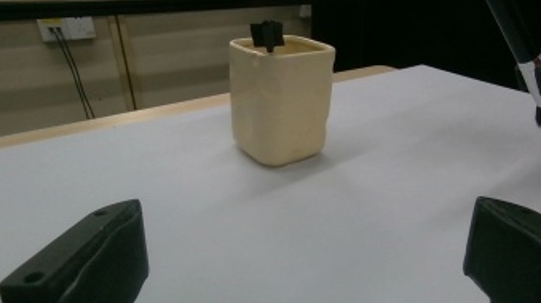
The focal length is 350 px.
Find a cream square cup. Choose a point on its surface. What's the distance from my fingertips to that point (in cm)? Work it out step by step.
Where the fingertips would meet: at (301, 212), depth: about 11.4 cm
Cream square cup: at (280, 80), depth: about 29.1 cm
Ahead = object depth - fingertip depth = 29.1 - 11.4 = 17.7 cm
Right of the fingertips: about -0.3 cm
Down from the fingertips: about -10.0 cm
Total distance = sqrt(ahead^2 + right^2 + down^2) = sqrt(17.7^2 + (-0.3)^2 + (-10.0)^2) = 20.3 cm
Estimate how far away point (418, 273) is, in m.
0.23
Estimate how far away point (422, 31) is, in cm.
123.3
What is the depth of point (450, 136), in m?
0.42
